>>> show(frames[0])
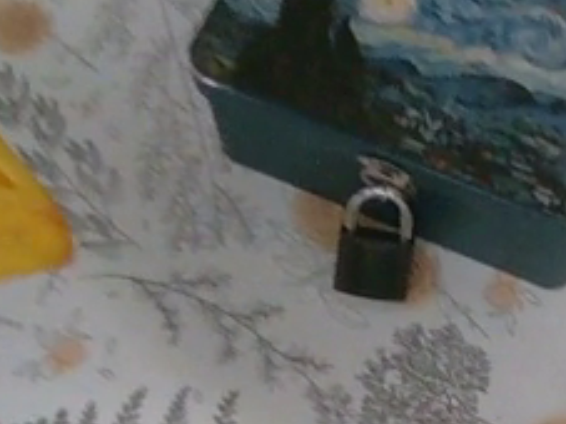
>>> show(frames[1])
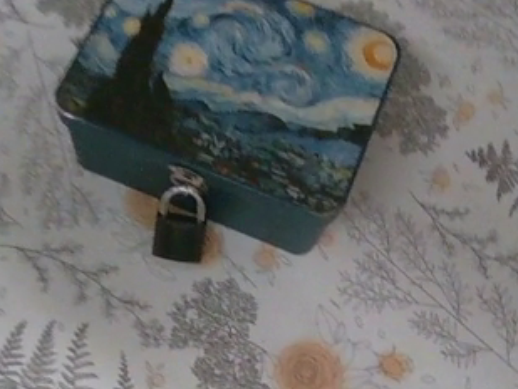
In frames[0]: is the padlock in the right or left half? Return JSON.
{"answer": "right"}

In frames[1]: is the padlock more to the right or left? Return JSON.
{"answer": "left"}

